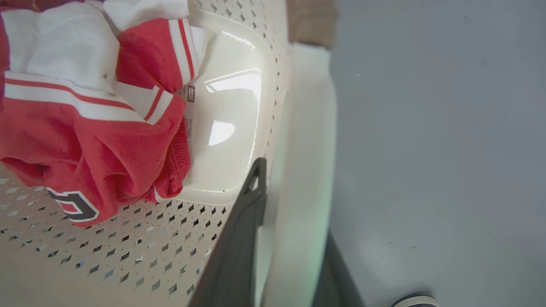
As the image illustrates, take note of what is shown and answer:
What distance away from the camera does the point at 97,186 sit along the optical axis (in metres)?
0.150

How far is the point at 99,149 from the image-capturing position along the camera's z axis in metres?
0.143

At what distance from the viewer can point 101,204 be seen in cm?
15.7
